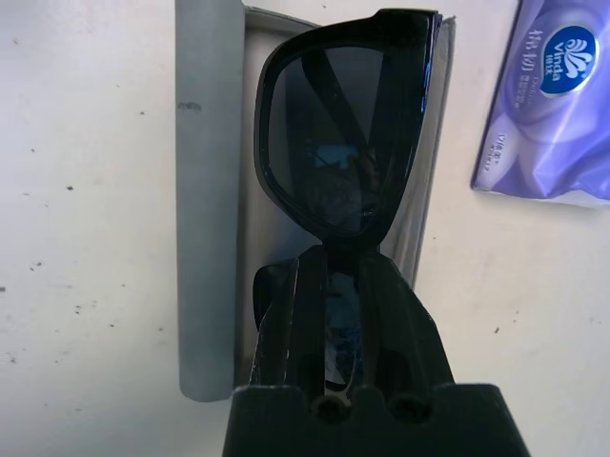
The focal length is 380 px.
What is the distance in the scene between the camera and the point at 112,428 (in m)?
0.167

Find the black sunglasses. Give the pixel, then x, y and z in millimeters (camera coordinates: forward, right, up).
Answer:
(334,143), at (108, 9, 24)

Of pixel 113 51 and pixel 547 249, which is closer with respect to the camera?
pixel 113 51

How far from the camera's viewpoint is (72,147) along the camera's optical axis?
0.131m

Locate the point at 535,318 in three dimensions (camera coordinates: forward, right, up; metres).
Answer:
(0.257, 0.161, -0.065)

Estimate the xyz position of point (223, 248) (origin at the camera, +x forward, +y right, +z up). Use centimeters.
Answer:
(13.8, -2.9, -0.9)

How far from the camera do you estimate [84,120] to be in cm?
13.0

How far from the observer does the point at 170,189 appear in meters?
0.147

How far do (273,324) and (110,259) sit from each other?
9.2cm

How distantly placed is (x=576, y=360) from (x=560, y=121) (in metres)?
0.228

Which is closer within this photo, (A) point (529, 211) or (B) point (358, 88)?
(B) point (358, 88)

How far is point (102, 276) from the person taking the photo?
147 mm

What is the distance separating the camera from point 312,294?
0.095 m

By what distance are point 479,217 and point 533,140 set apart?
5.7 centimetres

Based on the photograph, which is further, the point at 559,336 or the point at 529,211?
the point at 559,336

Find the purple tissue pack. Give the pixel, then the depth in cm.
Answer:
(553,123), 15.9 cm

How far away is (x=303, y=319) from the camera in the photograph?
86mm

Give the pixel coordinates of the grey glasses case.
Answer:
[211, 218]

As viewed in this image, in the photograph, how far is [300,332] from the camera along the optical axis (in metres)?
0.082

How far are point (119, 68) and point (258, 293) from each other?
0.098 metres
